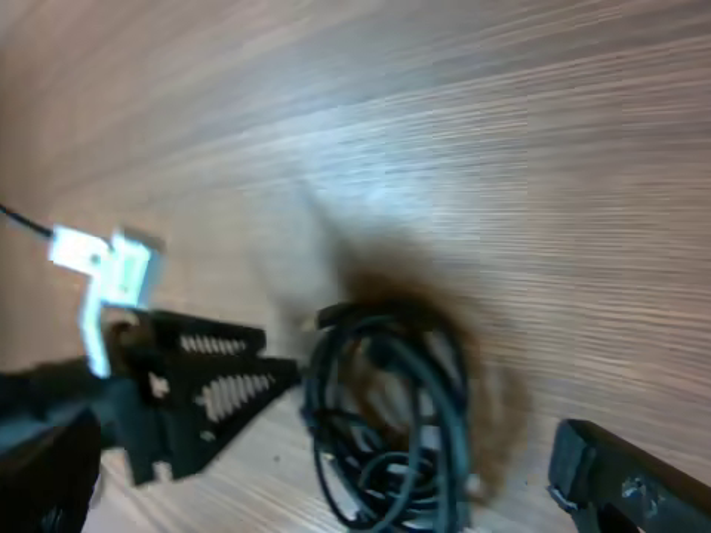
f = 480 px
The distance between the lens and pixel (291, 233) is 13.7in.
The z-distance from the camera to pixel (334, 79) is 12.3in.
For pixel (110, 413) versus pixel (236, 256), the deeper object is pixel (236, 256).
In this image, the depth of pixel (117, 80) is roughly 19.2in.
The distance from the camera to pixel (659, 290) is 8.3in.
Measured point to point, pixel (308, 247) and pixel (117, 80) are 12.6in apart.
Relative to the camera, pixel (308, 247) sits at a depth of 13.3in.
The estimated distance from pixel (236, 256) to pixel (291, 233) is 2.6in.
